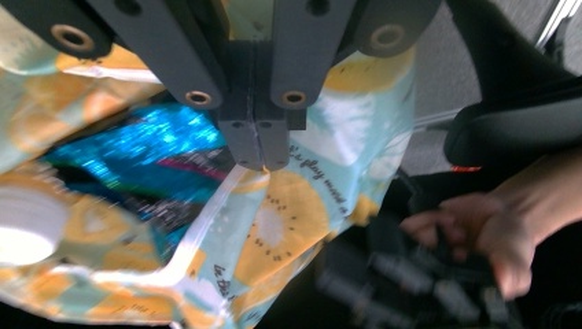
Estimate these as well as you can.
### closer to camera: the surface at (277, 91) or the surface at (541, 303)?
surface at (277, 91)

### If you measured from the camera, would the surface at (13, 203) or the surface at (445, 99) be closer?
surface at (13, 203)

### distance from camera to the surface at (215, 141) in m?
0.102

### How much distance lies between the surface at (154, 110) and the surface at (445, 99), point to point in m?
1.396

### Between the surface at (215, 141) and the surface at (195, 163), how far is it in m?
0.018

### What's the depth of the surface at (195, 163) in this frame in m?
0.114

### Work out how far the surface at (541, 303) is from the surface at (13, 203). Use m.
1.304

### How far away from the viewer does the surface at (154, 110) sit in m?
0.094

